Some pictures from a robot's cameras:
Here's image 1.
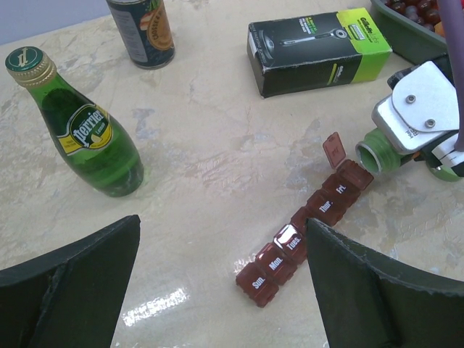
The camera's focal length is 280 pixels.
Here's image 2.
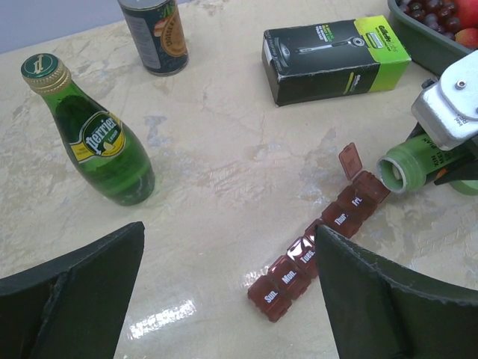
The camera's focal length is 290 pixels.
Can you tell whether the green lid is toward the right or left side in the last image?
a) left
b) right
a

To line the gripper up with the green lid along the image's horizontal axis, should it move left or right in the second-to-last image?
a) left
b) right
a

